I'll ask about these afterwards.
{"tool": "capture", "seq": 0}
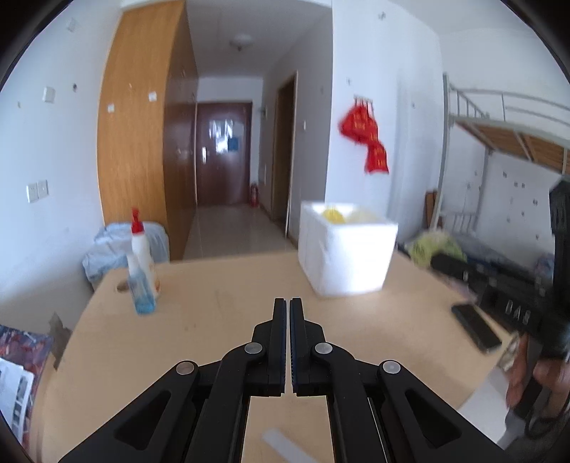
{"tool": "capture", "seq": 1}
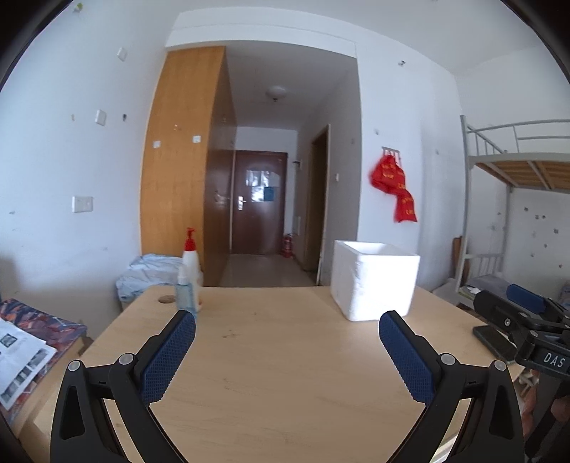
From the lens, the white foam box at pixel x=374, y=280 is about 0.45 m away.
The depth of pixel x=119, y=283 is 1.12 m.
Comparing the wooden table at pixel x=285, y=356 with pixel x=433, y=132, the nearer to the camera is the wooden table at pixel x=285, y=356.
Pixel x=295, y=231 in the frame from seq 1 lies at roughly 3.97 m from the camera.
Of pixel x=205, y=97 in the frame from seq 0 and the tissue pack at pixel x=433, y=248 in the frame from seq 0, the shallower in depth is the tissue pack at pixel x=433, y=248 in the frame from seq 0.
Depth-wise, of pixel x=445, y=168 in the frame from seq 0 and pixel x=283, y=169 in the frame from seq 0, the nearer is pixel x=445, y=168 in the frame from seq 0.
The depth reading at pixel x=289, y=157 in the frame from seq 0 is 2.62 m.
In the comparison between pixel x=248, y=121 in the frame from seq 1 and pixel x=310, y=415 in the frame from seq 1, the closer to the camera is pixel x=310, y=415 in the frame from seq 1.
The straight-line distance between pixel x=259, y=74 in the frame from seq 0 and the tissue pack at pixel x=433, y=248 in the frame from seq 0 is 4.27 m.
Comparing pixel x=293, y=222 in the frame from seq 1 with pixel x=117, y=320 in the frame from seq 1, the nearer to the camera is pixel x=117, y=320 in the frame from seq 1.
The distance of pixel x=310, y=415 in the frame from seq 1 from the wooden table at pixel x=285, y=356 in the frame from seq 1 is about 0.13 m.
